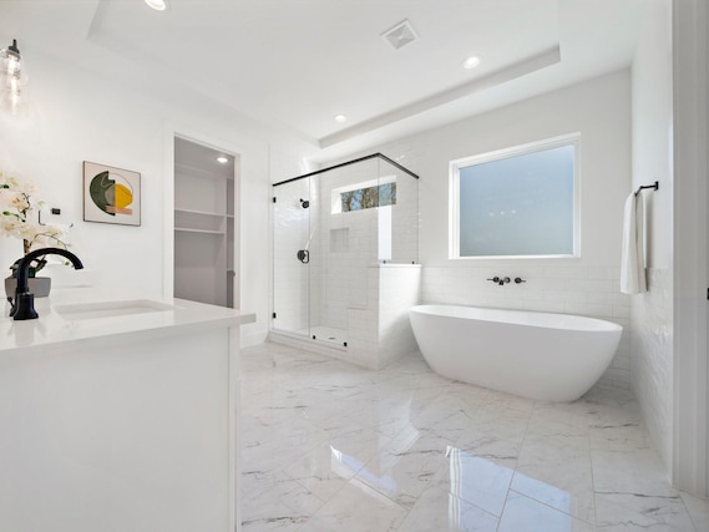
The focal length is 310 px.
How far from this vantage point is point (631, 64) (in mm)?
2519

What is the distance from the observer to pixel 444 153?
3.55 metres

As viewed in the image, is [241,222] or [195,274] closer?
[241,222]

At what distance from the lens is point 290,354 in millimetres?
3430

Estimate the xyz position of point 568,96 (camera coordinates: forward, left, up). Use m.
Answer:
(2.84, -1.91, 1.52)

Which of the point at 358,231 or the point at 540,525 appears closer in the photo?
the point at 540,525

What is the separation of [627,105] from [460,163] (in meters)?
1.39

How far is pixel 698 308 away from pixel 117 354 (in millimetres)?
2231

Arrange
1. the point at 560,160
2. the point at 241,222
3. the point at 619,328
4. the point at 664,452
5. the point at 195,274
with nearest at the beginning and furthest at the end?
the point at 664,452 < the point at 619,328 < the point at 560,160 < the point at 241,222 < the point at 195,274

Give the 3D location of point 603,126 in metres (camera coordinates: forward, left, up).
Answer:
(2.70, -2.09, 1.18)

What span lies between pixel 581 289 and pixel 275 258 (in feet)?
10.8

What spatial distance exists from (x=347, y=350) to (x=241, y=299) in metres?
1.42

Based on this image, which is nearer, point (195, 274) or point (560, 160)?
point (560, 160)

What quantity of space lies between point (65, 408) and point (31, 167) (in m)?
2.59

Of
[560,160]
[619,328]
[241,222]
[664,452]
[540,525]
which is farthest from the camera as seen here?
[241,222]

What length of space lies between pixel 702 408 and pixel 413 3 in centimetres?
268

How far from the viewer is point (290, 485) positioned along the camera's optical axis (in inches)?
55.8

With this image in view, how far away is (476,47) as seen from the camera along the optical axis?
2420 mm

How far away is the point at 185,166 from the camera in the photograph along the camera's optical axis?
4.13 m

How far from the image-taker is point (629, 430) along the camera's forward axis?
1.97 meters

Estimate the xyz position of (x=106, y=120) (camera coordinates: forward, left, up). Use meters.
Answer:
(2.57, 2.16, 1.27)

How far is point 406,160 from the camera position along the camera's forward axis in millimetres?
3849

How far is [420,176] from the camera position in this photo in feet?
12.2
